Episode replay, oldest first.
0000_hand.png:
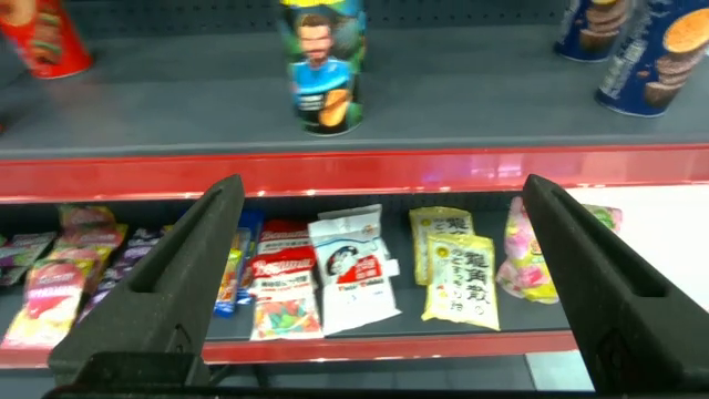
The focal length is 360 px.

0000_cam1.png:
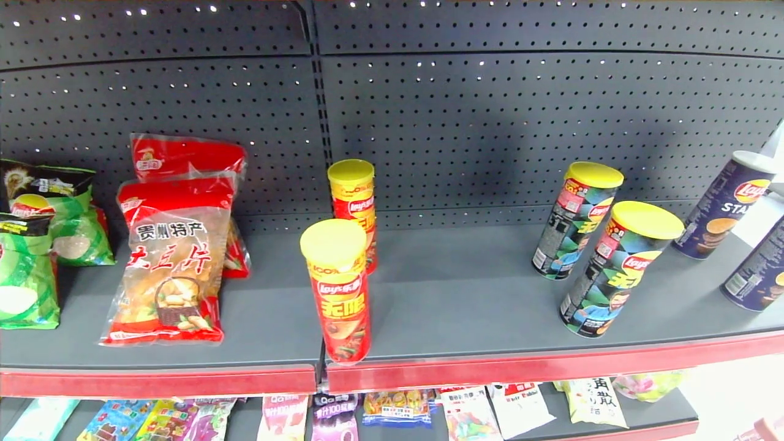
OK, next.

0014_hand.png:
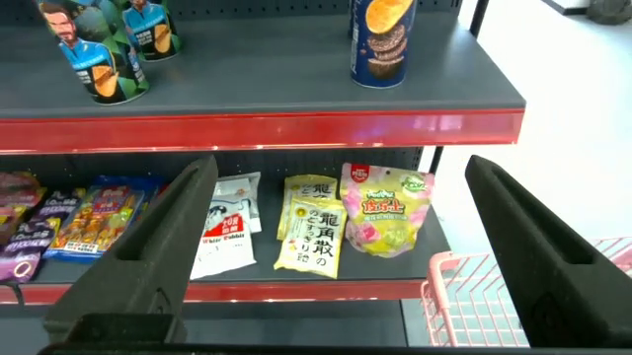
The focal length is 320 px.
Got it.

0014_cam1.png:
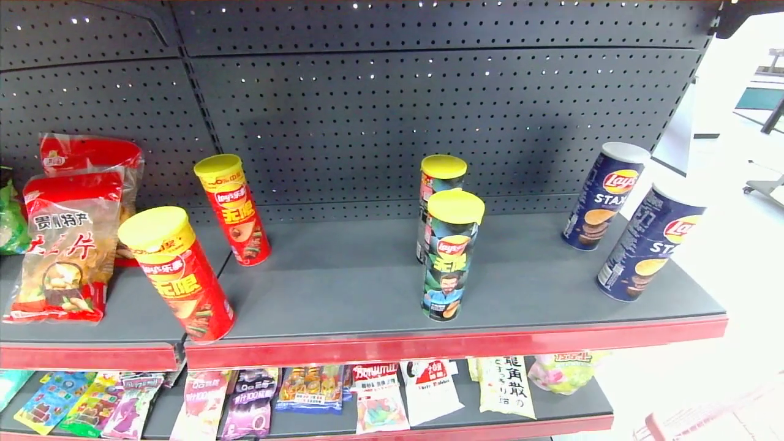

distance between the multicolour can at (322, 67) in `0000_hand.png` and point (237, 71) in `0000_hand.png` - 0.212 meters
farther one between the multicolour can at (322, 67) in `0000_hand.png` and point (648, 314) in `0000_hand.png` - the multicolour can at (322, 67) in `0000_hand.png`
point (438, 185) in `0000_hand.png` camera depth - 0.346 meters
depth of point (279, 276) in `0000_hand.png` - 0.678 meters
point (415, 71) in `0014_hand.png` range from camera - 0.419 meters
